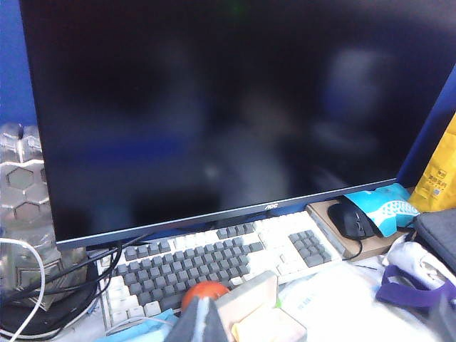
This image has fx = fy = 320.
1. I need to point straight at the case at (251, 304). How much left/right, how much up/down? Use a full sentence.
To aim the arm at the case at (251, 304), jog it 3.1 cm to the right and 29.8 cm down.
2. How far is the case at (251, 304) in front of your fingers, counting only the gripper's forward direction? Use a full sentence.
Along the tool axis, the case at (251, 304) sits beyond the tool tip by 23.9 cm.
